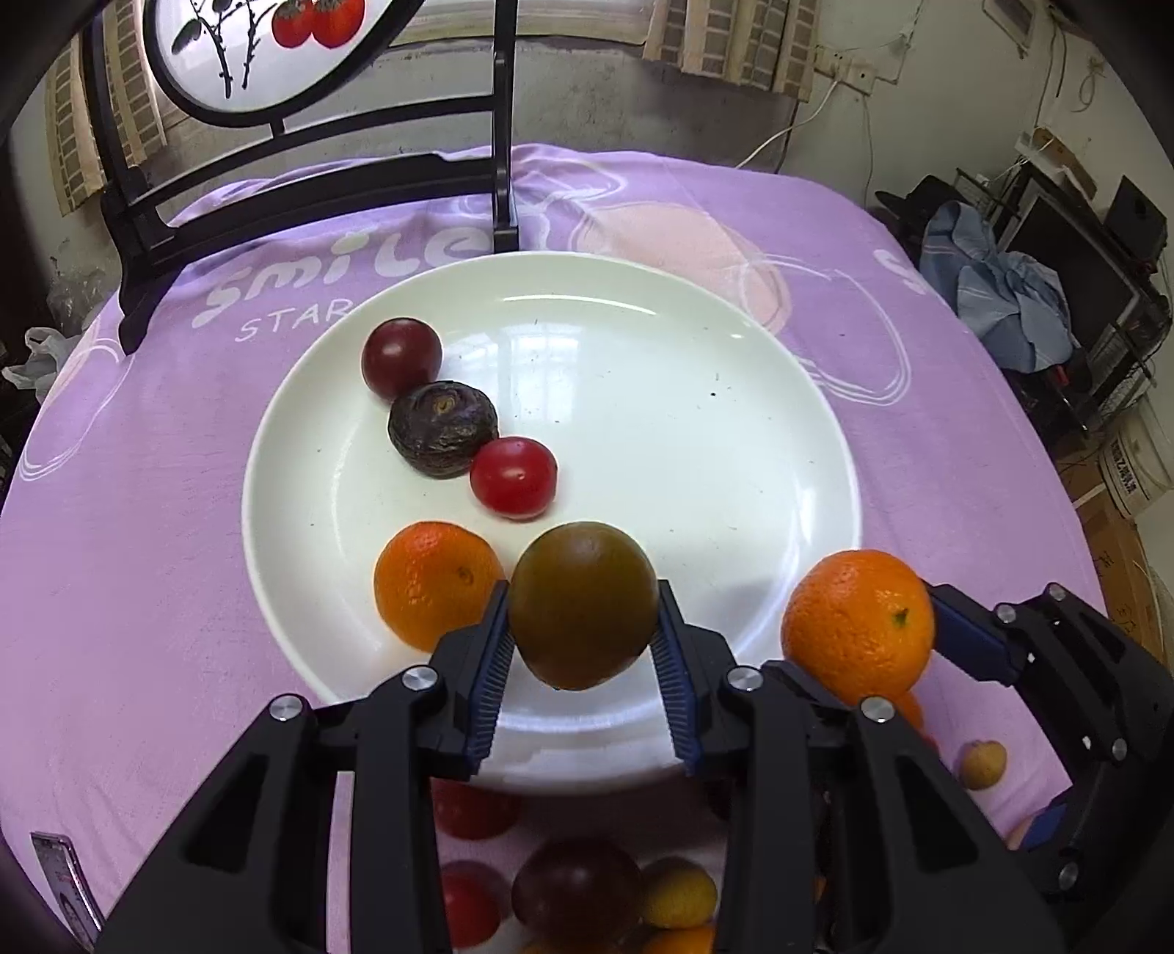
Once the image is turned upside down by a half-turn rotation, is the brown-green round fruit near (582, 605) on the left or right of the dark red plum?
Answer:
left
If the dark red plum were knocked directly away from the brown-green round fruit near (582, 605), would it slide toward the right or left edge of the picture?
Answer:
left
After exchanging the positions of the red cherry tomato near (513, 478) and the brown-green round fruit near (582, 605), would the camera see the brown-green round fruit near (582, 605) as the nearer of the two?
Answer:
no
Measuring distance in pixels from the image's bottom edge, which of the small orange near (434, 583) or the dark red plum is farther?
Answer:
the dark red plum
